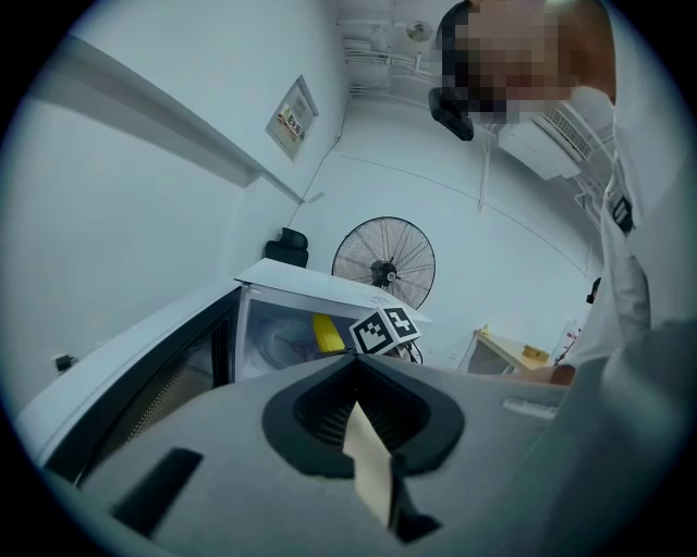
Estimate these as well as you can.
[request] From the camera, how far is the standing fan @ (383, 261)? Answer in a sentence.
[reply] I'd estimate 1.16 m.
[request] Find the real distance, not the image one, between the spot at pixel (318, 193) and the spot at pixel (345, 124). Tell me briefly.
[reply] Just about 0.94 m.
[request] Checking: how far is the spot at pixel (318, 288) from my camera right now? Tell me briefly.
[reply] Close to 0.35 m.
